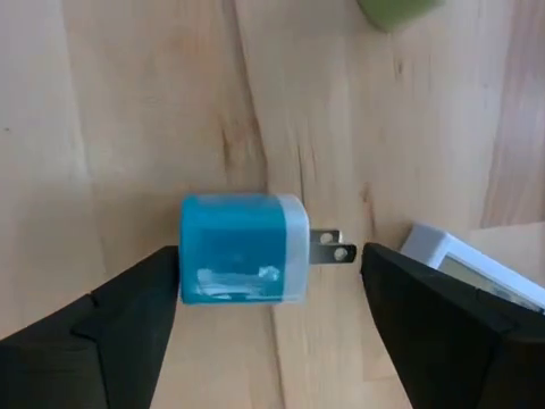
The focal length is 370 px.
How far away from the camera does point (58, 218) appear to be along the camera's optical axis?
0.12 meters

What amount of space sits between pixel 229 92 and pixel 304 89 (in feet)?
0.08

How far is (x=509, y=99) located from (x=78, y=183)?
0.15 m

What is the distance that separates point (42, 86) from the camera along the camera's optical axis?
0.11 meters

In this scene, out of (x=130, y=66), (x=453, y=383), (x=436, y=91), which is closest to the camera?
(x=453, y=383)

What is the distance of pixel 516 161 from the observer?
14.5cm

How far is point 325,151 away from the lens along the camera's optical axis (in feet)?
0.43

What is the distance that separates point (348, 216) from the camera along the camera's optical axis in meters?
0.14

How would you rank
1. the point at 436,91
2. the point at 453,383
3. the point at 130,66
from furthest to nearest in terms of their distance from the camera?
the point at 436,91
the point at 130,66
the point at 453,383

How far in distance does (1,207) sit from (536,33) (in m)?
0.19

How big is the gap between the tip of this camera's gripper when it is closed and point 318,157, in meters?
0.04

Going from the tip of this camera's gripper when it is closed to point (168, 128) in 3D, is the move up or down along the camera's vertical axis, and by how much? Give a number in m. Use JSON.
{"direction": "up", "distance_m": 0.042}

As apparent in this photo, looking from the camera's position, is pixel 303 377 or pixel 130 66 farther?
pixel 303 377

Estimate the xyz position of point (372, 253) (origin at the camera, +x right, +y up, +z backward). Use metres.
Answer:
(0.027, -0.013, -0.101)

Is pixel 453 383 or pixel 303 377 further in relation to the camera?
pixel 303 377

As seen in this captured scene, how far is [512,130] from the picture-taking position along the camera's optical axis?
0.14 m

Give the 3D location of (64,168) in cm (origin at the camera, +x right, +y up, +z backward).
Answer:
(-6.7, 1.2, -11.4)

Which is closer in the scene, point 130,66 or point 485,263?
point 130,66

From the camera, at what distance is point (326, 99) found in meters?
0.13

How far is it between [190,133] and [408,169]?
7.9 cm

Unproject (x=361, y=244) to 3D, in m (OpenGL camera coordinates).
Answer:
(0.032, -0.015, -0.139)

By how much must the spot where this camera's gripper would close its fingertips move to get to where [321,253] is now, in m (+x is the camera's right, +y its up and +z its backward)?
(0.013, 0.002, -0.008)

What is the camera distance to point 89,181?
116mm

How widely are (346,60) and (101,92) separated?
0.265 feet

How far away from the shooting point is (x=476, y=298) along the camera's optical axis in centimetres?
7.5

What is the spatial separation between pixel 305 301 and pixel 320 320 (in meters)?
0.01

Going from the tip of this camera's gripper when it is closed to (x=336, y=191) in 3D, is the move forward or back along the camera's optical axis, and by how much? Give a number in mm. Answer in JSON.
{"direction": "forward", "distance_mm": 24}
